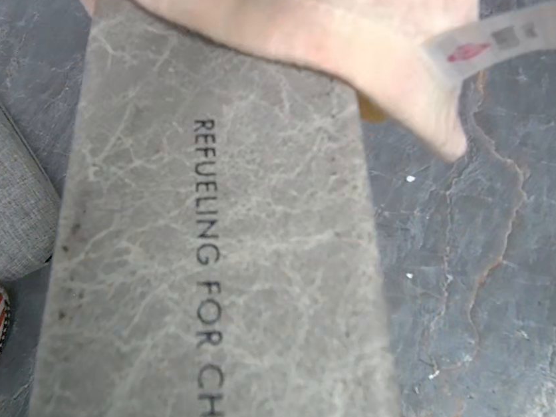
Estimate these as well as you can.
Q1. Which one's nearer, point x=531, y=88 or point x=297, y=167?
A1. Closer: point x=297, y=167

Q2. Tell me the distance from the viewpoint to point x=55, y=87. In centimeters, please.
A2. Depth: 33cm.

Q3. Which is the far one, point x=390, y=38 or point x=176, y=301?
A3. Point x=390, y=38 is deeper.

Q4. Compute the depth of point x=266, y=339 in camera coordinates. In centimeters, please.
A4. Roughly 9cm from the viewpoint.

